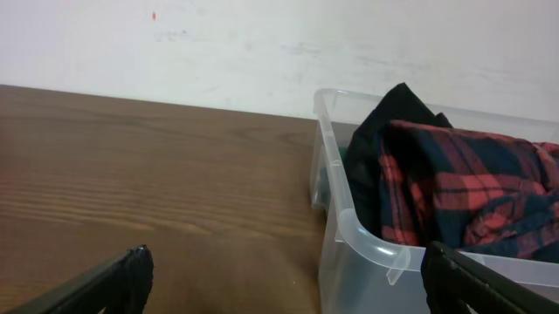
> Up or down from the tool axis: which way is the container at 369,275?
down
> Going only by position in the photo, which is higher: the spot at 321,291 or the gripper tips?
the gripper tips
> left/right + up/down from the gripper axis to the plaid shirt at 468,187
13.6 cm to the right, then 3.6 cm down
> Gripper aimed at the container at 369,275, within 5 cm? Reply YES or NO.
NO
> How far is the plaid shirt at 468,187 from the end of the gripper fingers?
around 17.4 cm
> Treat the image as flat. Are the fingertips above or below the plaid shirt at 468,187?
below
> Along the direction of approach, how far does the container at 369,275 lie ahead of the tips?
around 5.4 cm
